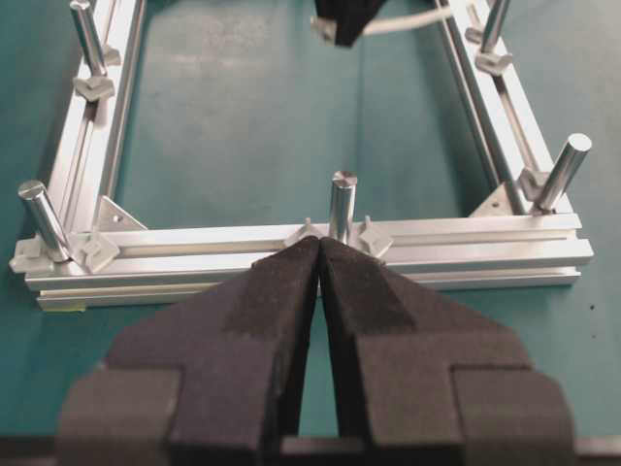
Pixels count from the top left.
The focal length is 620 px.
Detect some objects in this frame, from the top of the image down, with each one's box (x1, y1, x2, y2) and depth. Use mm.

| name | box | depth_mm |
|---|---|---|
| metal cylindrical rod | [70, 0, 107, 76] | 405 |
| silver aluminum frame | [25, 0, 593, 311] | 345 |
| metal cylindrical rod | [480, 0, 510, 53] | 434 |
| metal cylindrical rod | [537, 134, 592, 211] | 310 |
| metal cylindrical rod | [329, 171, 357, 245] | 294 |
| metal cylindrical rod | [18, 181, 70, 262] | 285 |

